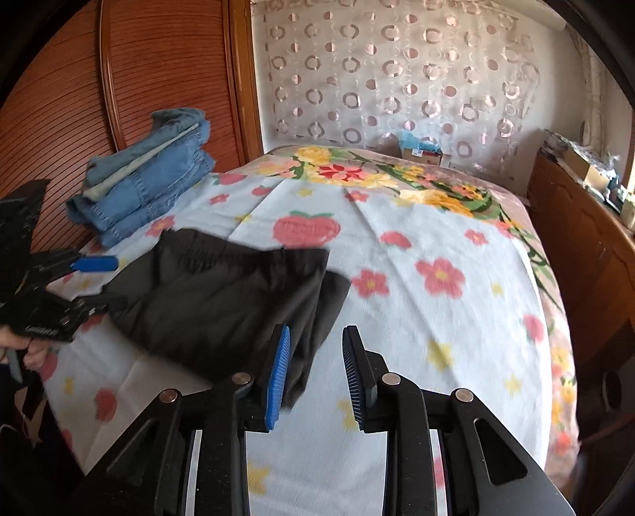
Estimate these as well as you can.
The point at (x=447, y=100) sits 138 centimetres from the camera.
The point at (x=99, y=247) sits 30 centimetres from the camera.
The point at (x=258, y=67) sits 163 centimetres from the camera.
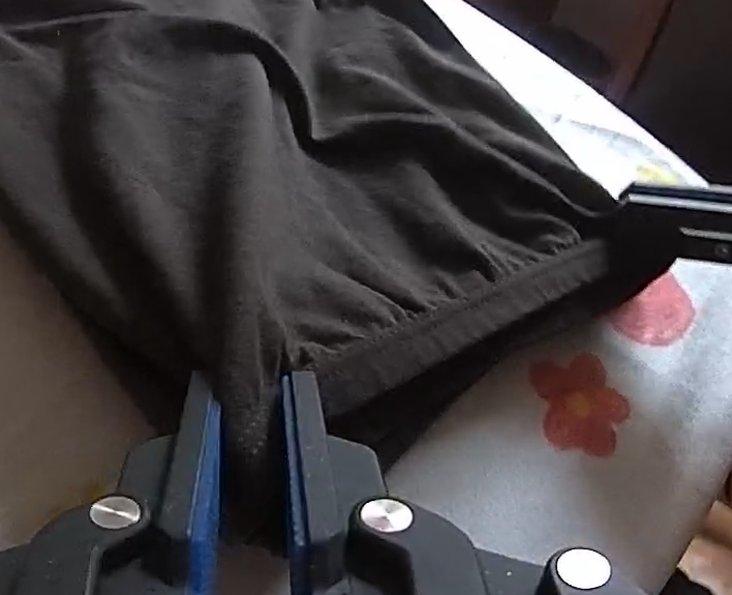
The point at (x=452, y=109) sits 25 centimetres from the camera.
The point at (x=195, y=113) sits 20 centimetres from the camera.
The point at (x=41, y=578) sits 6 centimetres from the camera.
